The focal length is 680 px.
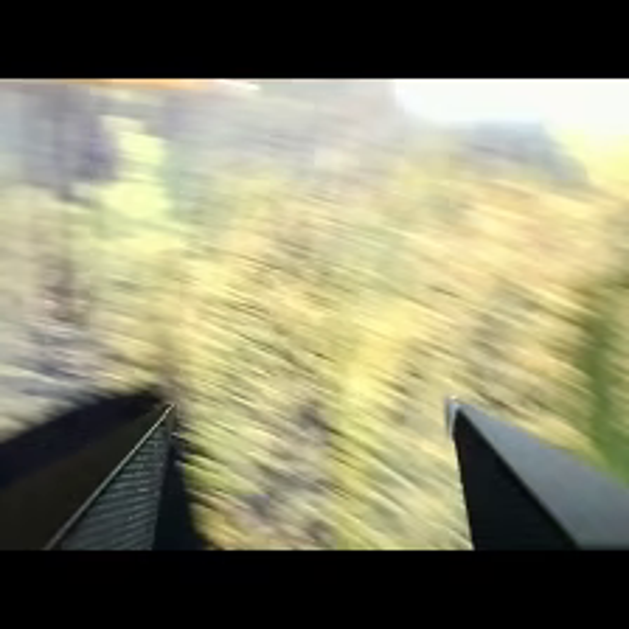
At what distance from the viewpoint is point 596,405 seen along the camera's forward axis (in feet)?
1.188

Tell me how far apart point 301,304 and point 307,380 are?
4.3cm

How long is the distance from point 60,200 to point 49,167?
21mm

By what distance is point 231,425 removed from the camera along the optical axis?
0.383 metres

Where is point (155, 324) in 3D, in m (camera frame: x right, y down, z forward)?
(-0.079, -0.001, 0.386)

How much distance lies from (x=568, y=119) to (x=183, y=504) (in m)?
0.301

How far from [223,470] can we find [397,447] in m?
0.099

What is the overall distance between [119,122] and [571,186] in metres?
0.254

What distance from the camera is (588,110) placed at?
0.362 m

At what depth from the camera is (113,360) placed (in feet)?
1.277

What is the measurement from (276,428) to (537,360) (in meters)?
0.148

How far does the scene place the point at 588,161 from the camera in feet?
1.191

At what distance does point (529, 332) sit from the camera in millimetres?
366

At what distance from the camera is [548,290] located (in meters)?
0.365

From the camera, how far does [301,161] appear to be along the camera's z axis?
37.6 centimetres

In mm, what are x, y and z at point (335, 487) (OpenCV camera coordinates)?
(24, 90, 377)

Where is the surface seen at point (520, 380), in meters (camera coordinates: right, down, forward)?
(0.124, 0.030, 0.366)

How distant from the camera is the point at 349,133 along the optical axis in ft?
1.225
